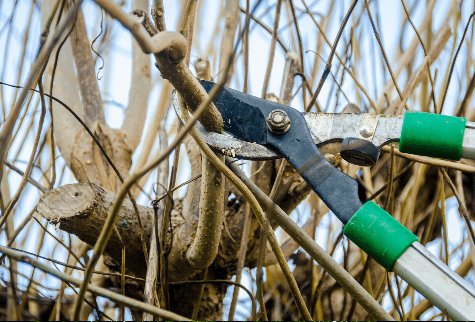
**Question:** Please estimate how far the black blade at (x=290, y=146) lies from the tree branch at (x=86, y=73). Measure in m. Number only.
**Answer:** 0.333

**Question:** If you measured the black blade at (x=290, y=146) with a tape, what would you get along its longest side (m)? Number only.
**Answer:** 0.176

**Question:** What's the z-distance of the tree branch at (x=86, y=73) from the camera (m)? Number only.
**Answer:** 0.604

**Question:** How far off is the green rubber grip at (x=379, y=234) from whoever took this picture (m)? Number only.
**Answer:** 0.348

